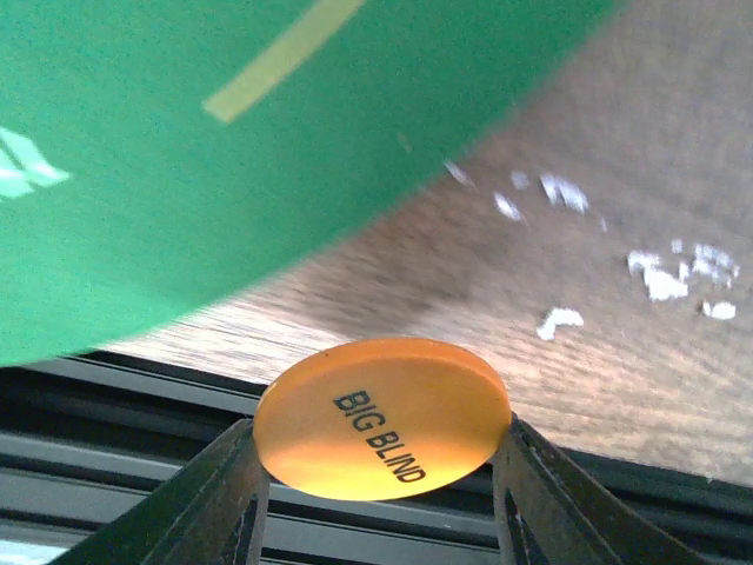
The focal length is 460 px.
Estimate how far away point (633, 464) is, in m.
0.157
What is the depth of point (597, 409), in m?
0.141
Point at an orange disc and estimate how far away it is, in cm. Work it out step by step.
Pixel: (378, 418)
Endpoints: (255, 433), (508, 405)
Size in pixels = √((508 − 255)² + (433 − 405)²) = 255 px
True size ≈ 4.9 cm
Depth = focal length × true size ÷ size in pixels = 460 × 4.9 ÷ 255 = 8.8 cm
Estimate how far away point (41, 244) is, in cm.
10.4
